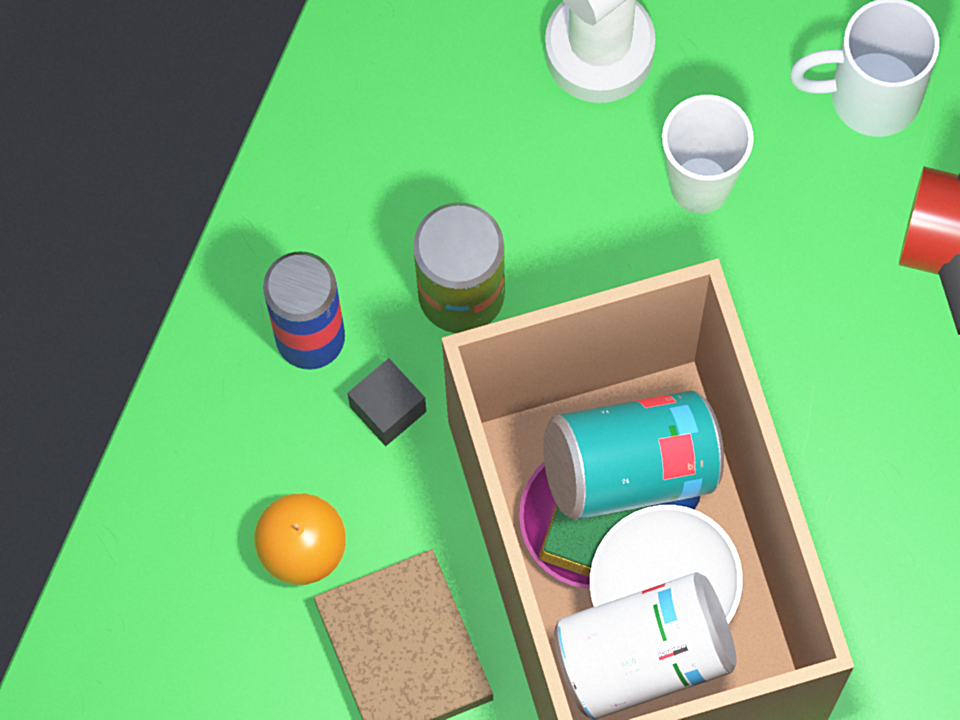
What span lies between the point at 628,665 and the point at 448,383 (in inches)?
9.67

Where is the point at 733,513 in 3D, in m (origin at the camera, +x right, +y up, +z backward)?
(0.189, -0.114, -2.519)

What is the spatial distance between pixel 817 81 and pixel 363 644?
555mm

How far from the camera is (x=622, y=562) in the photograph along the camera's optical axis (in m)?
2.424

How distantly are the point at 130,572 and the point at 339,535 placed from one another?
6.51 inches

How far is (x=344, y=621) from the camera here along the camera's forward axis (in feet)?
8.118

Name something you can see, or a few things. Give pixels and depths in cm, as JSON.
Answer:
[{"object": "box", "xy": [404, 643], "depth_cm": 246.9}, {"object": "can", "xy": [633, 454], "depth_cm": 233.1}]

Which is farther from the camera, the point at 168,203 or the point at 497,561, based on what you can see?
the point at 168,203

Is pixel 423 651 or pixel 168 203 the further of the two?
pixel 168 203

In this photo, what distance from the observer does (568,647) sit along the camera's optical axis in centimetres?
232.5

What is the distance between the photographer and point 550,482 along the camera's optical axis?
238.0 centimetres

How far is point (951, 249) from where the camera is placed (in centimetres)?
235.5

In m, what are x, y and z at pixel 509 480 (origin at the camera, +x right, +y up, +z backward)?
(0.022, -0.090, -2.528)

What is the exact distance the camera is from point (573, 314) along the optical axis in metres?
2.340

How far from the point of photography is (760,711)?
2.328 metres

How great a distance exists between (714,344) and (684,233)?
186 mm

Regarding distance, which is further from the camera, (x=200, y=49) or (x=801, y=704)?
(x=200, y=49)

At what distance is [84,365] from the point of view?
10.854 ft
